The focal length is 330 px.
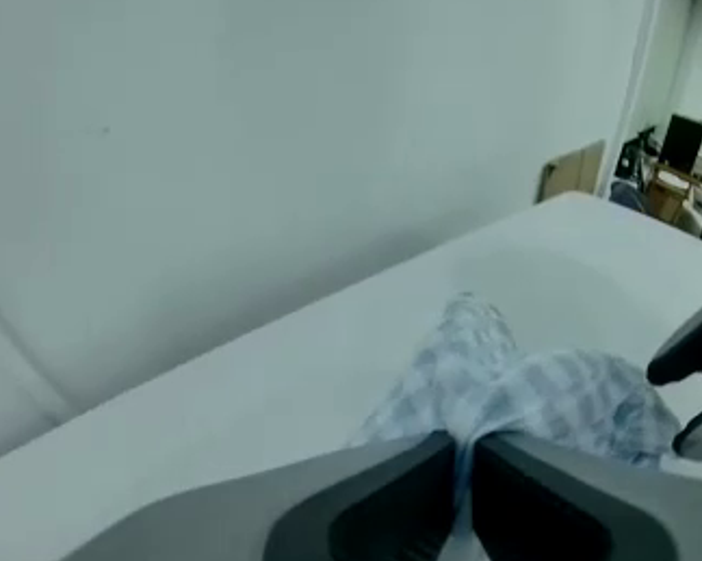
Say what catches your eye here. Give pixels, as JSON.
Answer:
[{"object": "pants", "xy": [527, 393]}]

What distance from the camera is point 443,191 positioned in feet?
1.832

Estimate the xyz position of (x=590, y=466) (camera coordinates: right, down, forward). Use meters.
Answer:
(0.057, 0.050, 0.062)

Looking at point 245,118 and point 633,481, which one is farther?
point 245,118

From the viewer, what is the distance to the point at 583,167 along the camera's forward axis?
3.086 feet

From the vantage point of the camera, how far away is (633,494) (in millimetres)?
46

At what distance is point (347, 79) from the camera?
36.1 centimetres

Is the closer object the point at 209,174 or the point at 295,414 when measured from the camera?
the point at 295,414

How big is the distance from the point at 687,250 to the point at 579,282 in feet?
0.875

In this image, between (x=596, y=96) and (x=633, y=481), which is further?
(x=596, y=96)

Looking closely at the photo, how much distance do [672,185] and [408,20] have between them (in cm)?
235.9

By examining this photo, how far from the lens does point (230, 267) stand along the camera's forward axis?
39.4 cm

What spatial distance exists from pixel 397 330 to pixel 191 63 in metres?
0.316

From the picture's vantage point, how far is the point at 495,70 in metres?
0.487

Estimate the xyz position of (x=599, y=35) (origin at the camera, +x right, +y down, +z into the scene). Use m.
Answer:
(0.667, -0.748, 0.632)

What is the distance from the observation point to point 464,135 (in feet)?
1.719

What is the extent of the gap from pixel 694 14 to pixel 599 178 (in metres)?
4.079

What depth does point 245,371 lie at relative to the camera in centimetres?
31.6
